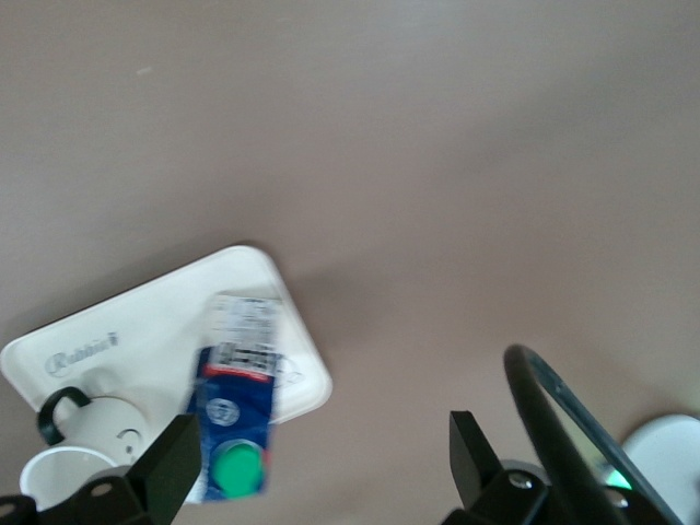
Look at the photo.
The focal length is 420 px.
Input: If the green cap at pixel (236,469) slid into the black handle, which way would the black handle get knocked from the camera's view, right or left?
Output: left
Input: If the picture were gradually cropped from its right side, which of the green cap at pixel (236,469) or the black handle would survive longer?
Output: the black handle
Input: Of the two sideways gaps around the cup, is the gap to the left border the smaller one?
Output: yes
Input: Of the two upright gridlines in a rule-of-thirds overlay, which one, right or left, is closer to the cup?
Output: left
